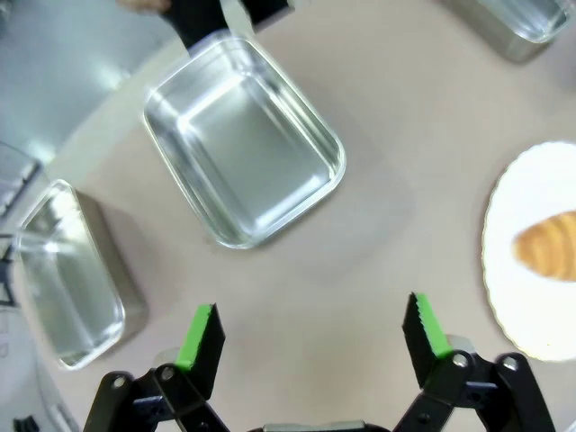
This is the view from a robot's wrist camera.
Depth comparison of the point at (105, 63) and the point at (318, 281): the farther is the point at (105, 63).
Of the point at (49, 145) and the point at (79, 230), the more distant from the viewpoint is the point at (49, 145).
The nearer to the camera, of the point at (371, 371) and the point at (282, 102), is the point at (371, 371).
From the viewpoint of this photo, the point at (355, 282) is 28.7 cm away.
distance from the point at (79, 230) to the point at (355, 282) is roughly 32.3 cm
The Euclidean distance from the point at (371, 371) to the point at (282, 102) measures 27.5 cm.
